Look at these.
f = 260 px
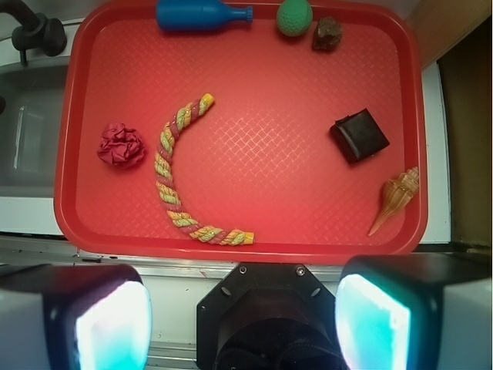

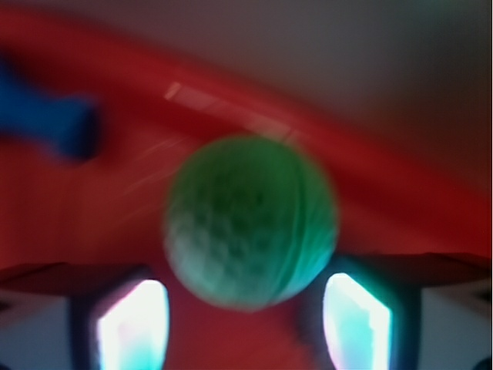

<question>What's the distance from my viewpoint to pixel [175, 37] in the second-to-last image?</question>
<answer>Approximately 29.8 centimeters</answer>
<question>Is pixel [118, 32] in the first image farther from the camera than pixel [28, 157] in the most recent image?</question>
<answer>Yes</answer>
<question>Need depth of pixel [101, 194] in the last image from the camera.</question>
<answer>Approximately 9.2 centimeters</answer>
